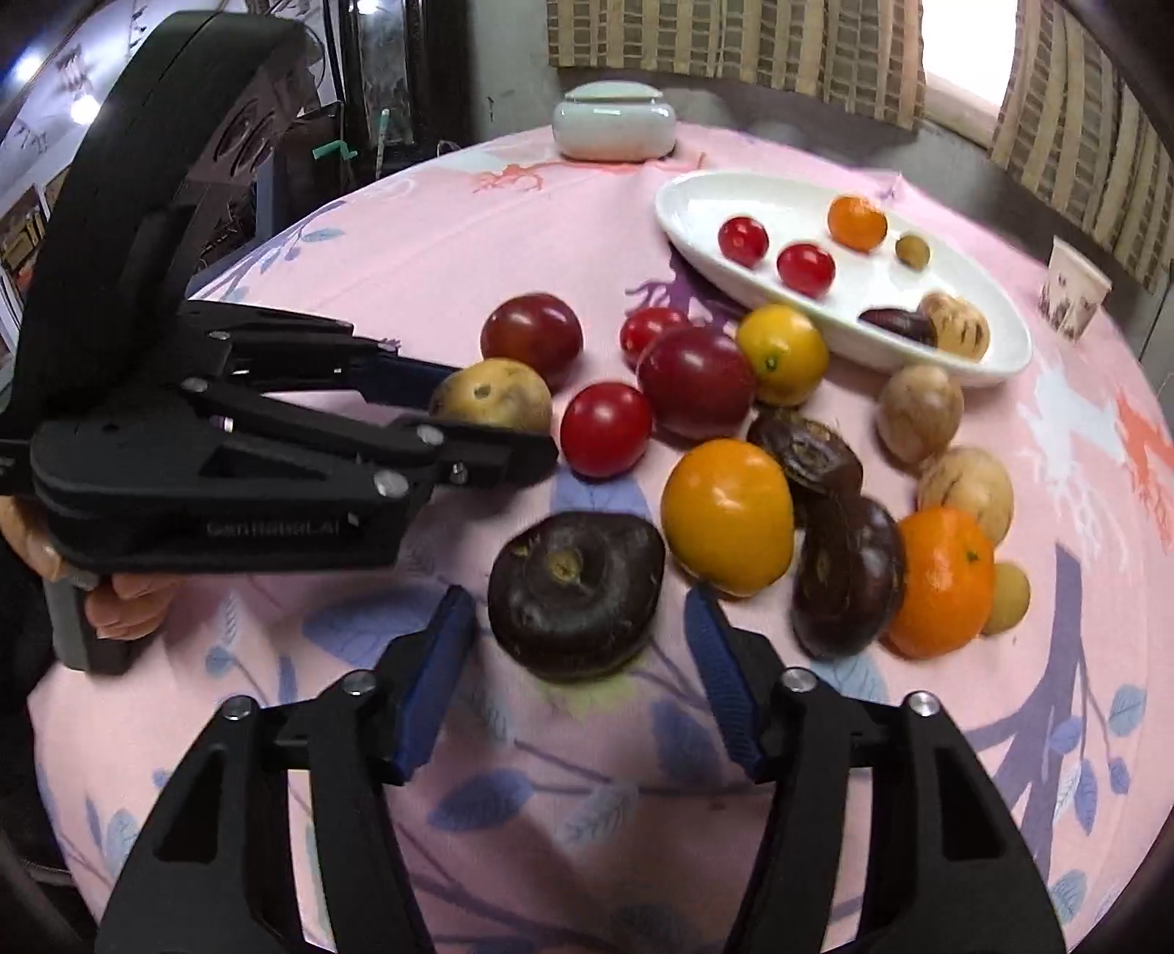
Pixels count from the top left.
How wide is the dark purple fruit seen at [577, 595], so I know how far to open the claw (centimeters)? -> 4.2 centimeters
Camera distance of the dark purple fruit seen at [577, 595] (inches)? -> 4.2 inches
